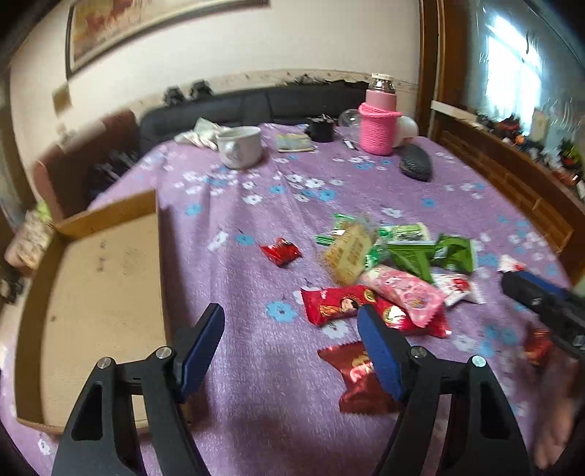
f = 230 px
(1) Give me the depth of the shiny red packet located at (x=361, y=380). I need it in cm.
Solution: 11.0
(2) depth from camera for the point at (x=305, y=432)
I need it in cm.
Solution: 10.8
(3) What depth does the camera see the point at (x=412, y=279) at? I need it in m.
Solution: 0.153
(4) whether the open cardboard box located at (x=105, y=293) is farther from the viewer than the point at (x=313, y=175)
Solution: No
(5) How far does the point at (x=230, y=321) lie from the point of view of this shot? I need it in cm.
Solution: 16.9
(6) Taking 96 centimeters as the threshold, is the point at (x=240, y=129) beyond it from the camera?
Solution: No
